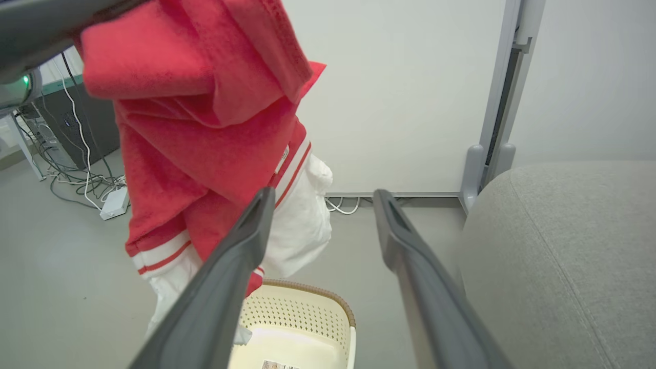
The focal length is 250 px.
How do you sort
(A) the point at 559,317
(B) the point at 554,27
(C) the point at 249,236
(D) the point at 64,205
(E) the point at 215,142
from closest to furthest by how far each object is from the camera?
(C) the point at 249,236 → (E) the point at 215,142 → (A) the point at 559,317 → (B) the point at 554,27 → (D) the point at 64,205

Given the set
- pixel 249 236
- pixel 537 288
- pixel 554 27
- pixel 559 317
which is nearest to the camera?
pixel 249 236

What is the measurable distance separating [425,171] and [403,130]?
5.98 inches

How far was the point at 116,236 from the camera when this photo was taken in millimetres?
932

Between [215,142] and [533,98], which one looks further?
[533,98]

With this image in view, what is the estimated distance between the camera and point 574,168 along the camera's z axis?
1.209 feet

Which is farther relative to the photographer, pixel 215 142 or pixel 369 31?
pixel 369 31

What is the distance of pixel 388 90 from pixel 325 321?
1.818 feet

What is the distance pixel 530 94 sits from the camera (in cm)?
58.2

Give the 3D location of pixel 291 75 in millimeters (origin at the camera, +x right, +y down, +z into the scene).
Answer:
(-14, -44, 101)

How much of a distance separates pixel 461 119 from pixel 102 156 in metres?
1.968

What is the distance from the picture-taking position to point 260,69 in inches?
3.87

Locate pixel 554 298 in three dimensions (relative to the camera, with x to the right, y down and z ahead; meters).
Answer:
(0.234, 0.118, 0.244)

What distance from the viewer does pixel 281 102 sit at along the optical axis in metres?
0.120

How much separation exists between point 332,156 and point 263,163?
2.116 ft

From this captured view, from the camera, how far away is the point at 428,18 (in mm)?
534

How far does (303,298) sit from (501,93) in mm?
659

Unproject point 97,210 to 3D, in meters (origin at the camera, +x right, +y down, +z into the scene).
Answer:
(-1.022, 0.126, 1.091)

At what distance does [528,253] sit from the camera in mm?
295

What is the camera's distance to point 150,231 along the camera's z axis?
5.38 inches

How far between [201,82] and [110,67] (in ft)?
0.102

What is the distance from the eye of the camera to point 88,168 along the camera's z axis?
4.638 feet

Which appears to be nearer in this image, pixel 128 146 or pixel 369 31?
pixel 128 146
